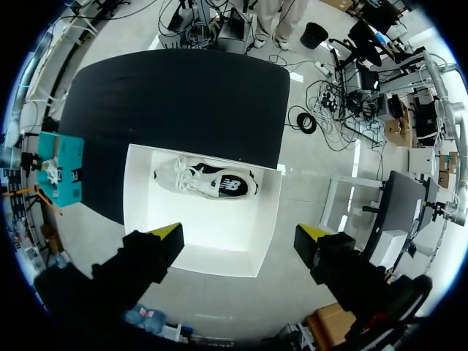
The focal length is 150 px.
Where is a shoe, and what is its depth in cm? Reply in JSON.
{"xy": [259, 43], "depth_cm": 111.3}
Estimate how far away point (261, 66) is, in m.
0.453
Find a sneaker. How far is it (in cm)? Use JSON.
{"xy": [187, 175], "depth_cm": 38.3}
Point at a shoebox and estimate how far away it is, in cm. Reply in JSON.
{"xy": [228, 233], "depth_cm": 48.1}
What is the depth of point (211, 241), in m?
0.477
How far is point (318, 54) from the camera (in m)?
1.214
